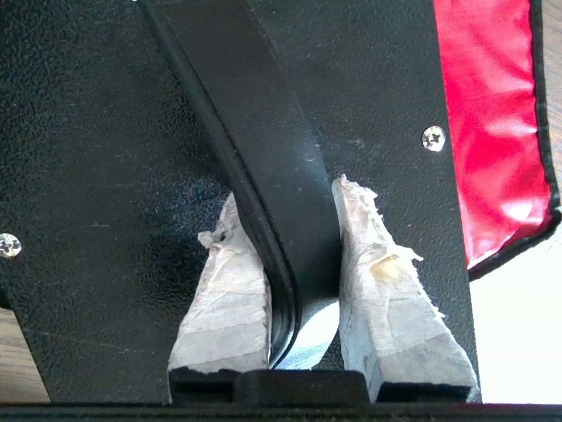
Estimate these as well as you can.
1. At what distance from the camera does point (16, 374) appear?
13.8 inches
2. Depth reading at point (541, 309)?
17.5 inches
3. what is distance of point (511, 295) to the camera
17.1 inches
